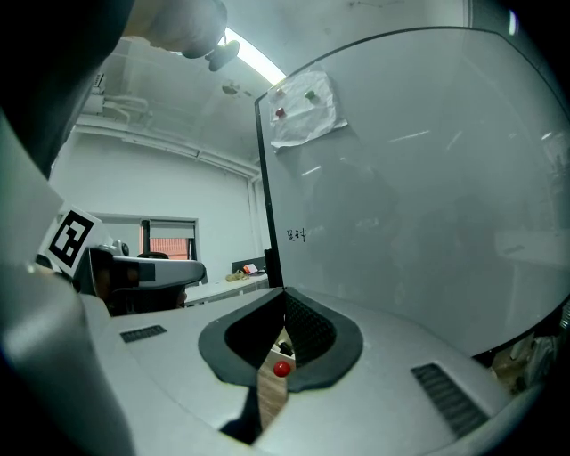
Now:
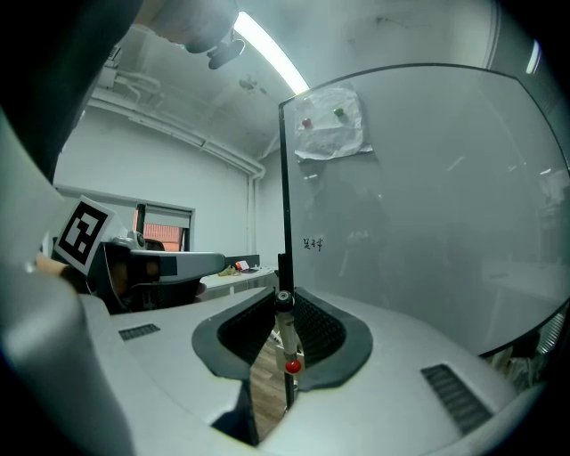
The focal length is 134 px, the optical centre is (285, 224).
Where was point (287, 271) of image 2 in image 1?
[274, 267]
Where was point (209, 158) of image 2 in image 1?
[206, 167]
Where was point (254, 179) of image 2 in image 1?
[253, 182]
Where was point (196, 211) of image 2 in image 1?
[199, 220]
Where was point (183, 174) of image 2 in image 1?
[181, 186]
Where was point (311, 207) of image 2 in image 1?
[291, 197]
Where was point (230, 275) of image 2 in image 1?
[239, 280]
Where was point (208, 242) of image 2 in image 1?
[214, 250]
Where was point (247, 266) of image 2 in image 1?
[255, 269]
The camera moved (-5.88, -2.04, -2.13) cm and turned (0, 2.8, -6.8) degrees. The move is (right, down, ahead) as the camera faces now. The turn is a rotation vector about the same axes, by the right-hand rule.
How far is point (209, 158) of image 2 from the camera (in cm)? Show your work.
In image 1: (206, 167)
Lens distortion: too large to triangulate
Depth ≈ 220.7 cm
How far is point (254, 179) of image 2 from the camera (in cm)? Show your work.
In image 1: (253, 182)
Lens distortion: small
Without the rotation = (253, 182) rotated by (0, -2.8, 6.8) degrees = (251, 178)
Disparity in x = 251 - 254 = -3 px, too small to triangulate
Depth ≈ 301.7 cm
